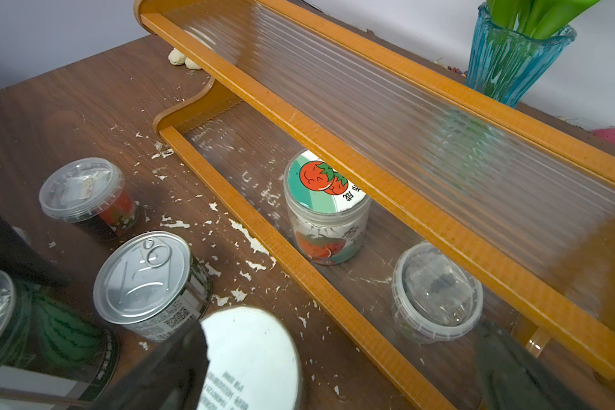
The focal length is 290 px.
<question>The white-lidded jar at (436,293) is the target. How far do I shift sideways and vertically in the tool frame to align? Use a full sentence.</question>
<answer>To line the gripper up with the white-lidded jar at (436,293) in its own frame, it should move 0.077 meters to the right and 0.091 meters down.</answer>
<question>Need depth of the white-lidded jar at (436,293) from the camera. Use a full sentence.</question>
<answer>The z-distance from the camera to the white-lidded jar at (436,293) is 0.228 meters.</answer>
